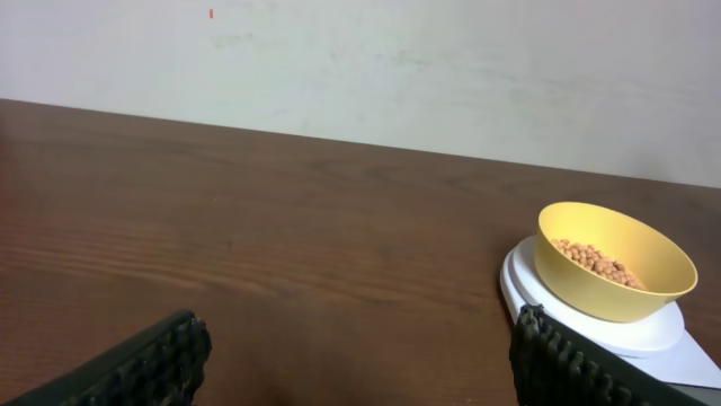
<question>Which gripper-frame move puts the fingers right at the white scale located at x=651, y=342? No need to be exact. Say it as you would aloud.</question>
<answer>Right twenty-two centimetres, down fourteen centimetres, forward thirteen centimetres.</answer>
<question>Straight-line distance, gripper fingertips to the pale yellow bowl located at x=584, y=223? No need to be exact. Say it as you would aloud.</question>
<answer>Thirty-four centimetres.</answer>
